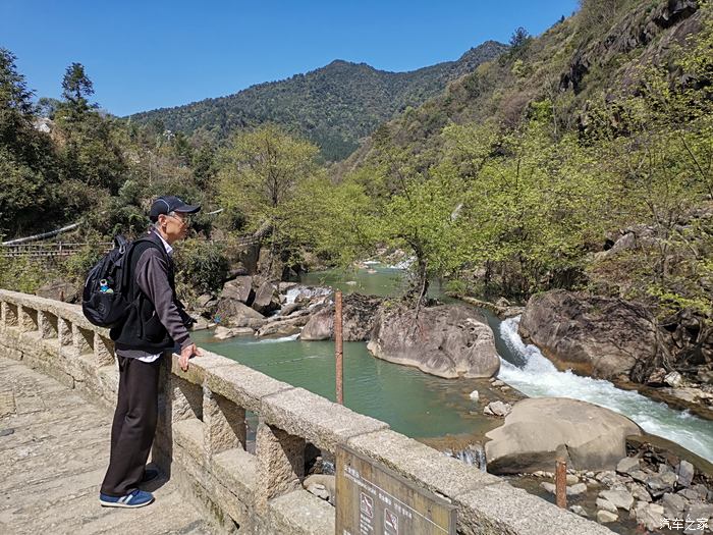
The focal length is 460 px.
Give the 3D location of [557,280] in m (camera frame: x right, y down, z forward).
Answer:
(8.60, 0.57, 19.81)

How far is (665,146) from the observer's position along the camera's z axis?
1102 centimetres

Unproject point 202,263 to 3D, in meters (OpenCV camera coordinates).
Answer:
(-8.65, -0.23, 25.97)

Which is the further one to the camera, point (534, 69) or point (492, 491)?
point (534, 69)

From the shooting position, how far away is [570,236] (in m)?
17.4

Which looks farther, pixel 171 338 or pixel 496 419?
pixel 496 419

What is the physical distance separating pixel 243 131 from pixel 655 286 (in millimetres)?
29791

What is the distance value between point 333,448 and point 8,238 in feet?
98.4

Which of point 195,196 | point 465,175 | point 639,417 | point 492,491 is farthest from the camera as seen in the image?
point 195,196

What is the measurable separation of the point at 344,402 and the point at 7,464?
27.6ft

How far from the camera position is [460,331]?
47.1ft

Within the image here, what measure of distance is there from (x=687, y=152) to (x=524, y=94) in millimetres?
50253

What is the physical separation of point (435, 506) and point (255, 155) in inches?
1271

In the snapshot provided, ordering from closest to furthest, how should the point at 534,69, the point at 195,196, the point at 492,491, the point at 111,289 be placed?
1. the point at 492,491
2. the point at 111,289
3. the point at 195,196
4. the point at 534,69

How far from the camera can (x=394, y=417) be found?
35.4 ft

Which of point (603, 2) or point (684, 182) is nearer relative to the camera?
point (684, 182)

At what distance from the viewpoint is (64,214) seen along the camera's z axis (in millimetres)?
28875

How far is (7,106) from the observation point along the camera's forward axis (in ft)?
87.2

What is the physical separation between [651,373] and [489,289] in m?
11.1

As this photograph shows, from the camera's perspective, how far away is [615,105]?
11867 mm

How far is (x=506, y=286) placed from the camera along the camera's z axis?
22.5m

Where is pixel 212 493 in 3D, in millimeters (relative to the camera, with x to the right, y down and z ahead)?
(-951, 1493, 3059)

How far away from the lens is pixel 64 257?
23.6m
